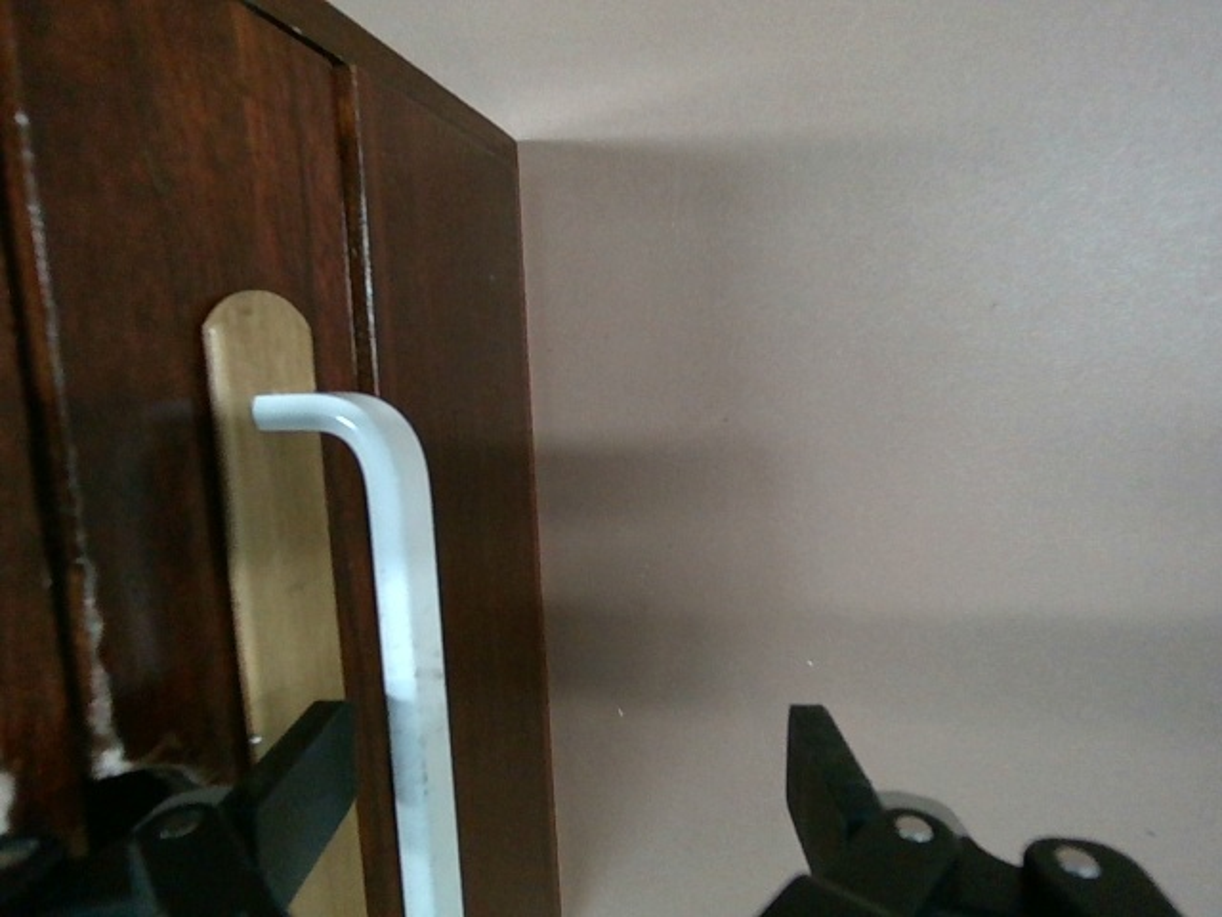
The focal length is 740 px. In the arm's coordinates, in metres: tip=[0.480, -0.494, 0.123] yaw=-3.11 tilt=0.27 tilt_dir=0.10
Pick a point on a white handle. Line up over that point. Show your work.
White handle: at (375, 430)
Where the gripper would land: (679, 588)
Error right in the image ≈ -0.028 m
Error up in the image ≈ 0.072 m
Image right, in the arm's axes = (cos(yaw), sin(yaw)) = (cos(-3.11), sin(-3.11)) = (-1.000, -0.032)
Image up, in the arm's axes = (-sin(yaw), cos(yaw)) = (0.032, -1.000)
Move = error right * image right + error up * image up = -0.028 * (-1.000, -0.032) + 0.072 * (0.032, -1.000) = (0.030, -0.071) m
Goal = tip + move = (0.480, -0.494) + (0.030, -0.071) = (0.510, -0.565) m
Length of the move = sqrt(0.030^2 + (-0.071)^2) = 0.077 m
Lined up before moving (within 0.02 m)? 0.077 >= 0.02, so no
